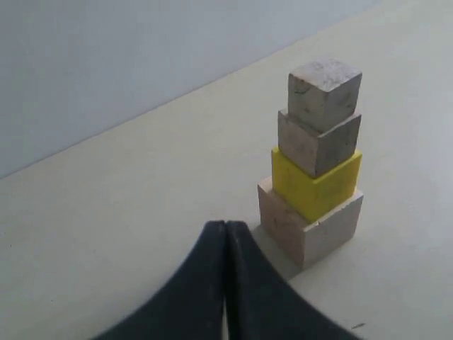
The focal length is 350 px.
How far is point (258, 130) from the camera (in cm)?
57.7
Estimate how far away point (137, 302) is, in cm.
39.3
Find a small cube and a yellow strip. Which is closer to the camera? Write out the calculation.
Small cube: at (323, 88), depth ≈ 25.2 cm
Yellow strip: at (312, 196), depth ≈ 31.7 cm
Compare the depths: 25.2 < 31.7
Closer to the camera: small cube
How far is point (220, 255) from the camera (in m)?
0.092
